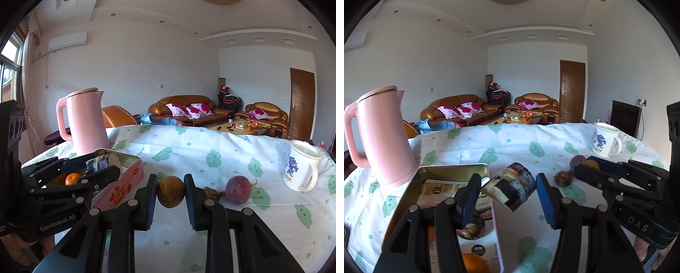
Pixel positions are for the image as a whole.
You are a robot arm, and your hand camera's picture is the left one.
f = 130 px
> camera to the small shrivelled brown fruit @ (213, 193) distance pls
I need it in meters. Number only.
0.198
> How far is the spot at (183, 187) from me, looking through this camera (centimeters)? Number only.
10.7
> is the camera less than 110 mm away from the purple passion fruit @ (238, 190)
No
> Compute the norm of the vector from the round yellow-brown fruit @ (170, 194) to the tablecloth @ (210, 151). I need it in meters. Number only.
0.279
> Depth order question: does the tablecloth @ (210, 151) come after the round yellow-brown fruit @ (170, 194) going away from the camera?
Yes
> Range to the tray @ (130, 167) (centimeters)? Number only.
23.9
